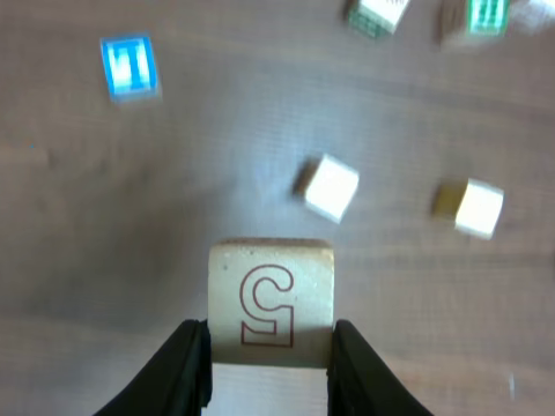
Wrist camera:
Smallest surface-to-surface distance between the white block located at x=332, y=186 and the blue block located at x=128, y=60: 11.6 cm
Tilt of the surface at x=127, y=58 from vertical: 85 deg
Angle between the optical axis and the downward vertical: 11 deg
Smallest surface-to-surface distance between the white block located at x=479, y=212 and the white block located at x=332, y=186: 8.0 cm
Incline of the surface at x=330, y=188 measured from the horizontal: 2 deg
